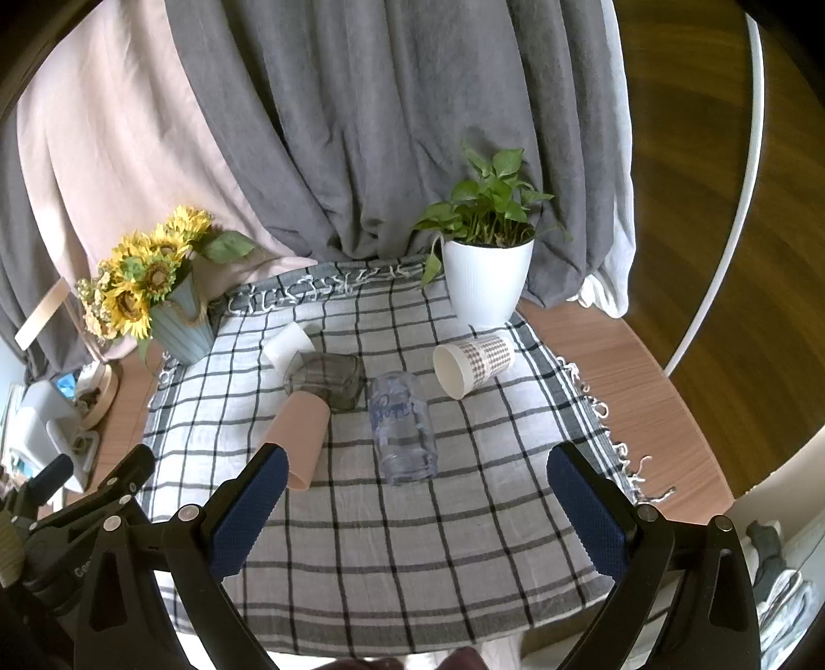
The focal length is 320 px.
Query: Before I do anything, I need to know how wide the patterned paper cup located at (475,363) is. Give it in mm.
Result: Approximately 61 millimeters.
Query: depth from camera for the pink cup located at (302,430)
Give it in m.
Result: The camera is 0.334 meters from the pink cup located at (302,430).
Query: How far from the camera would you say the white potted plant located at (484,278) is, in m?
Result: That's 0.431 meters.
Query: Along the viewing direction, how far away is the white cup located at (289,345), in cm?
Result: The depth is 43.5 centimeters.
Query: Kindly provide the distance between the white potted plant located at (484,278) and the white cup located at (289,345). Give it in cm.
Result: Looks like 29.5 centimeters.
